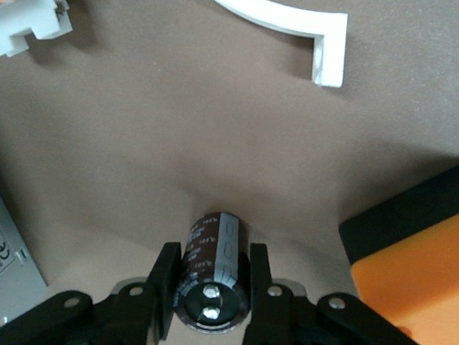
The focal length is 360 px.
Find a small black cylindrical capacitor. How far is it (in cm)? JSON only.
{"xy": [212, 296], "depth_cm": 13.5}
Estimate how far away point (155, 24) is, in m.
0.150
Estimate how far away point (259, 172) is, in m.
0.167
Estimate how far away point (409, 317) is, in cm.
11.1
